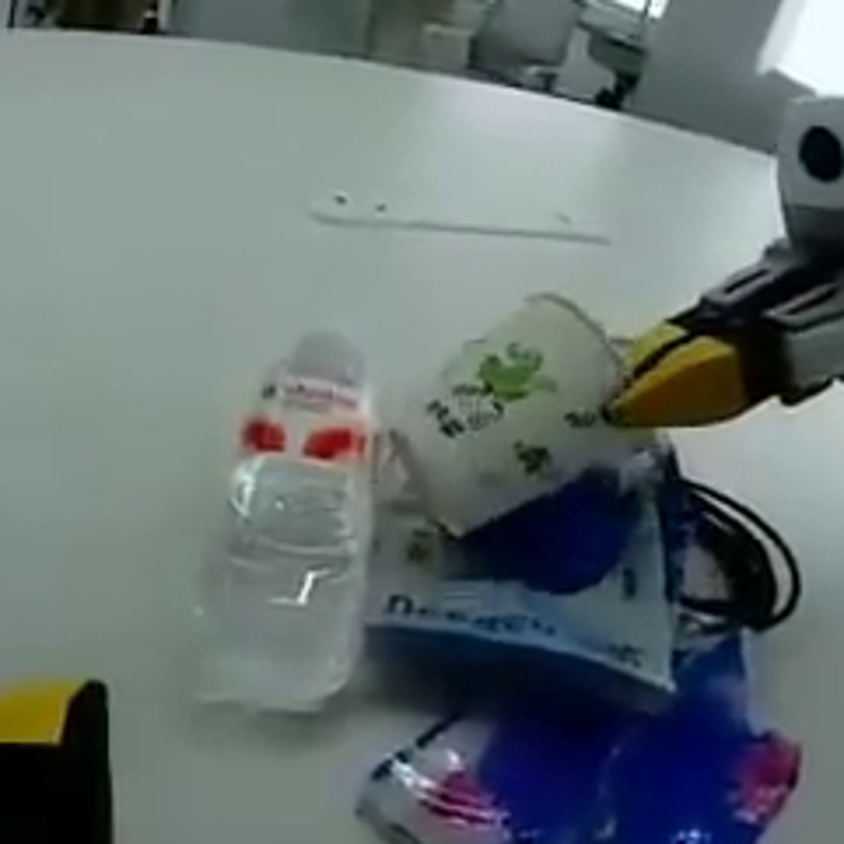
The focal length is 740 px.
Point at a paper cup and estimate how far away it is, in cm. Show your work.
Position in the image: (506, 425)
Edges: (403, 461), (622, 359)
Apparent size = sqrt((622 - 403)^2 + (461 - 359)^2) = 242 px
True size: about 8.6 cm
Depth = focal length * true size / apparent size = 740 * 8.6 / 242 = 26.3 cm
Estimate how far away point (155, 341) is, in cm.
34.7
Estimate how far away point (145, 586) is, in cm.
23.0
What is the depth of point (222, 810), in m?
0.174
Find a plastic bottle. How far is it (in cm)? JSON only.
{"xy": [278, 614], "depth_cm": 20.1}
